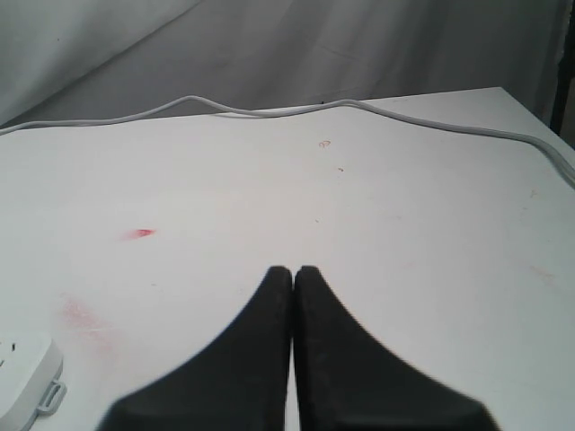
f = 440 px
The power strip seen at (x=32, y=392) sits 0.283 m from the camera.
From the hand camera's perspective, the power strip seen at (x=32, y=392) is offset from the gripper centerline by 0.142 m down.
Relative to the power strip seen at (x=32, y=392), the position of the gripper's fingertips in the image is higher.
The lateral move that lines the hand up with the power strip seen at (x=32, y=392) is 0.161 m left.
